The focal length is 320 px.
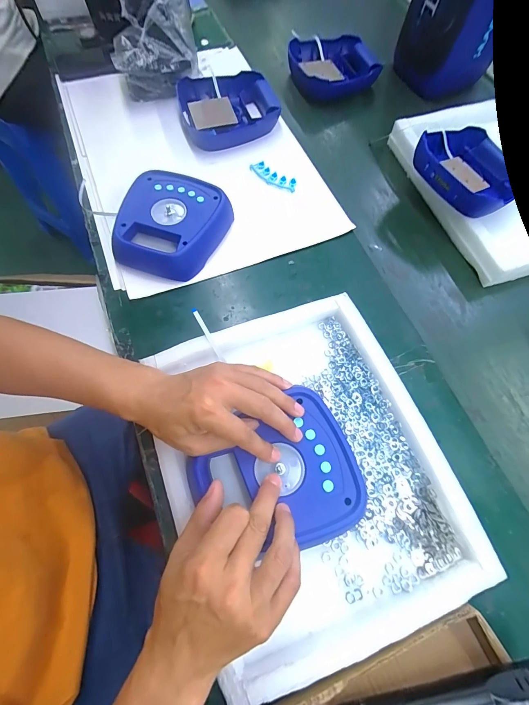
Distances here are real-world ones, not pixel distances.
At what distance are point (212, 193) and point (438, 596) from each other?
0.58 metres

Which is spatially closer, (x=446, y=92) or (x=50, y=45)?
(x=446, y=92)

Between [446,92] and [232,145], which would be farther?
[446,92]

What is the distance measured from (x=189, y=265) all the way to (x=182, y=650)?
0.43 metres

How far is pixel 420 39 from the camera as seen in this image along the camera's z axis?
0.63 meters

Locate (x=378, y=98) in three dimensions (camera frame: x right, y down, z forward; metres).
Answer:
(0.245, -0.546, 0.681)

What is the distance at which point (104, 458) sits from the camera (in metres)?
0.59

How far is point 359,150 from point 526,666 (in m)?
0.76

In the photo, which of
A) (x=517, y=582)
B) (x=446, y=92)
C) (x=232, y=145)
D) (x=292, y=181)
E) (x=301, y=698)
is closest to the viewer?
(x=301, y=698)

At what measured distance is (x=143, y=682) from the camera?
0.836ft

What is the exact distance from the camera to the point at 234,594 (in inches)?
9.48

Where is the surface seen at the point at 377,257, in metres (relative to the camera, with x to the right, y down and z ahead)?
(0.183, -0.153, 0.513)

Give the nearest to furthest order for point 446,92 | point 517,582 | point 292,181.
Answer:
point 517,582 < point 292,181 < point 446,92

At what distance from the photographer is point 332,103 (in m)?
0.68

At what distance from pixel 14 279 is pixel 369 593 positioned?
116.0 centimetres

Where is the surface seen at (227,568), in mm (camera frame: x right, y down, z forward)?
(-29, 174, 255)

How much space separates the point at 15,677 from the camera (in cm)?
33.9

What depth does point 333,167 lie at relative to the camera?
2.096 feet

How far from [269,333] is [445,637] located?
38.3 centimetres

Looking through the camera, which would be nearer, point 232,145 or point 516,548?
point 516,548

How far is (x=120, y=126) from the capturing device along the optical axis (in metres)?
0.75

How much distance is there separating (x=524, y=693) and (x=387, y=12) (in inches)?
58.45

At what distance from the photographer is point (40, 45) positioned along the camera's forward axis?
2.615ft
